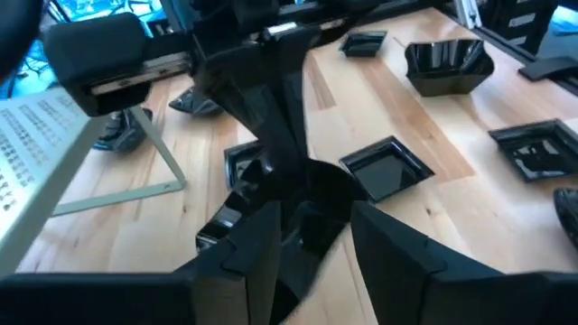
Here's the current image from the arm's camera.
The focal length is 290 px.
How far left/right must the TCP travel to sit in line with the glossy black wavy-rimmed mini plate located at (450, 64) (centimetres)? A rough figure will do. Just the number. Positive means right. Answer: +18
How far left/right must the TCP travel to sit in line with the square black plate located at (384, 166) (centimetres)? A rough figure will do. Just the number. Count right as positive. Answer: +8
Where is the glossy black wavy-rimmed mini plate located at (450, 64) vertically relative to where my hand is pointing, in the wrist camera image (centimetres)? A rough figure will do. Just the number. Use signs: + is down. Answer: -5
how far till the fingertips are even with the square black plate located at (384, 166)
(in centimetres) A rough figure will do. Just the number. Answer: 17
Along the approach vector, what's the offset from the TCP to the glossy black wavy-rimmed mini plate located at (450, 64) (centimetres)? A rough figure will do. Just the number. Answer: 28
